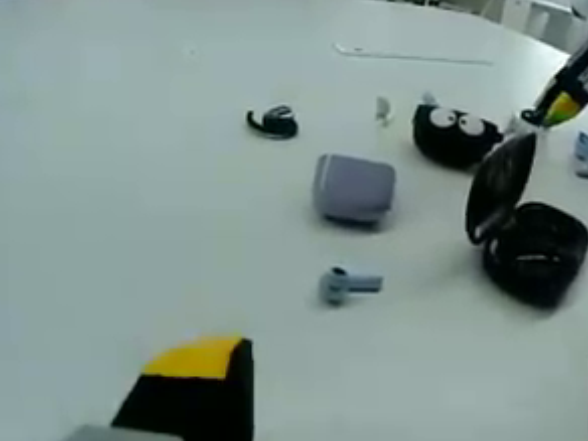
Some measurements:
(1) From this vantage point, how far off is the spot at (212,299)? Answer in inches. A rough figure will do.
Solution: 8
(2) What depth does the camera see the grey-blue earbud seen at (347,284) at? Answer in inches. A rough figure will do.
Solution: 8
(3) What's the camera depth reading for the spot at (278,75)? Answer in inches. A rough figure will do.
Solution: 18
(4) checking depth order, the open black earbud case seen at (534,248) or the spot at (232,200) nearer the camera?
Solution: open black earbud case seen at (534,248)
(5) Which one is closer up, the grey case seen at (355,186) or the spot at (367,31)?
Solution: grey case seen at (355,186)
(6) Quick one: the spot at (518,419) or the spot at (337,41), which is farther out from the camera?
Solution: spot at (337,41)
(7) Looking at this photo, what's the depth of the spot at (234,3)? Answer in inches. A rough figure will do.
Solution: 32
